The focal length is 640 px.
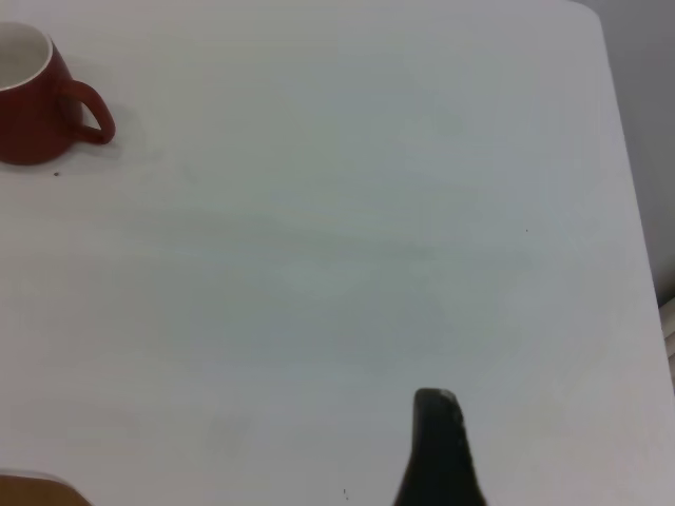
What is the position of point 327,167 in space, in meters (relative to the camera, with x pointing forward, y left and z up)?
(0.585, 0.004, 0.084)

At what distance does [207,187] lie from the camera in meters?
0.561

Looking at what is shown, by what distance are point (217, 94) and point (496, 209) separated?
0.926ft

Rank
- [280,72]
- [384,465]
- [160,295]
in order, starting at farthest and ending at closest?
[280,72]
[160,295]
[384,465]

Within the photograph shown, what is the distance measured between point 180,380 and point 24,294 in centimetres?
14.0

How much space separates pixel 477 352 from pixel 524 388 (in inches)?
1.74

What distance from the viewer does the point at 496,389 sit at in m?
0.497

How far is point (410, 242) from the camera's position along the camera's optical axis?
0.555 m

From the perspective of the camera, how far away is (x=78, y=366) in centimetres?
47.2

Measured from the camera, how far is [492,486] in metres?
0.461

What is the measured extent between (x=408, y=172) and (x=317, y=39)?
0.184 m

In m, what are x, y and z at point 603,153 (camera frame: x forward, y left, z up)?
(0.627, -0.263, 0.102)

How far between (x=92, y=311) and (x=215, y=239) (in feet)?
0.365

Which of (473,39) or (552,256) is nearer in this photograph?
(552,256)

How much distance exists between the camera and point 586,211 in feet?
1.936

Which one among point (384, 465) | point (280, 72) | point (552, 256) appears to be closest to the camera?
point (384, 465)

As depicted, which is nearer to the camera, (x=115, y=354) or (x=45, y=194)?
(x=115, y=354)

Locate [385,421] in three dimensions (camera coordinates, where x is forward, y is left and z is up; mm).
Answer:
(476, -40, -121)

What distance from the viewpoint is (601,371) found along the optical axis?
51.4 centimetres

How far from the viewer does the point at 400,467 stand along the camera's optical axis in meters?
0.461

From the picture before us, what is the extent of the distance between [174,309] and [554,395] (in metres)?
0.302

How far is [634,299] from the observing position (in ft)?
1.802

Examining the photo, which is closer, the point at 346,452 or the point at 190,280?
the point at 346,452
